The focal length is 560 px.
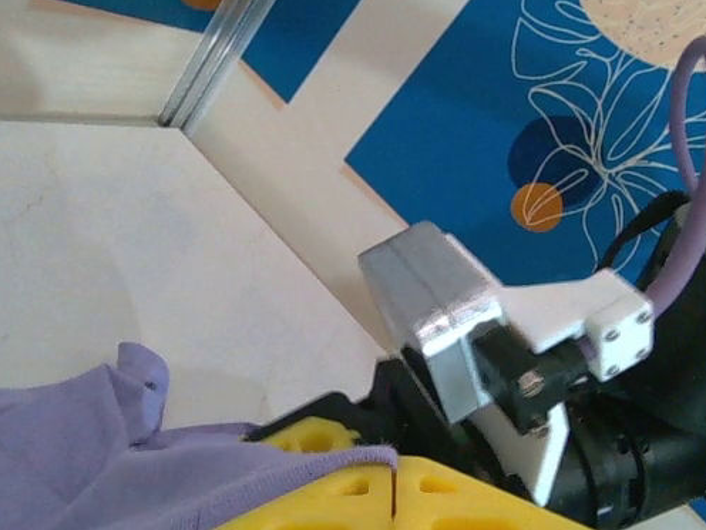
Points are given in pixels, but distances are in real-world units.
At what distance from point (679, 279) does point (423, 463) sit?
112 mm

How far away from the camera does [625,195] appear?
0.62 m

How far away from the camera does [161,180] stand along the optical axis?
693 mm

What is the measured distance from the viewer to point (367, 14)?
0.71 meters

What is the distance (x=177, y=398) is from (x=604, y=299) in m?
0.41

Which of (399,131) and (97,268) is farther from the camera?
(399,131)

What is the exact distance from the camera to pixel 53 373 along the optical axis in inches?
16.73

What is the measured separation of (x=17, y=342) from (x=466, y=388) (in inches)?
15.87

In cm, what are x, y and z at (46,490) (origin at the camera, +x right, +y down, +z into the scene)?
(-17.9, 13.2, 33.3)

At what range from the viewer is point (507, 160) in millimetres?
672

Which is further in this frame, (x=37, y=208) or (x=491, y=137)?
(x=491, y=137)

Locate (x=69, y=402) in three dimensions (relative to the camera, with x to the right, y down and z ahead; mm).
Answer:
(-195, 95, 393)

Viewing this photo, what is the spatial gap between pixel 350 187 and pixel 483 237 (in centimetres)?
19.1

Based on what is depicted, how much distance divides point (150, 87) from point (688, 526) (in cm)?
89.9

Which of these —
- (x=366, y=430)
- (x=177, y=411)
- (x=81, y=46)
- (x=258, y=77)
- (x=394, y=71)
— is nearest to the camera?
(x=366, y=430)

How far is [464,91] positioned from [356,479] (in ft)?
2.15

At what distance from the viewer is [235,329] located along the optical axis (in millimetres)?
583

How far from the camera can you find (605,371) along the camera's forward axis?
0.14 m

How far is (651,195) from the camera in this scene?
0.61m

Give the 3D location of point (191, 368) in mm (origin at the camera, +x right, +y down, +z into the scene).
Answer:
(-145, 93, 511)

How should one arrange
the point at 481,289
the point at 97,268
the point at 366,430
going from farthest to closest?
the point at 97,268, the point at 366,430, the point at 481,289

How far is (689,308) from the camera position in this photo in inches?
6.51

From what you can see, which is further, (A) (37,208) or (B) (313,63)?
(B) (313,63)
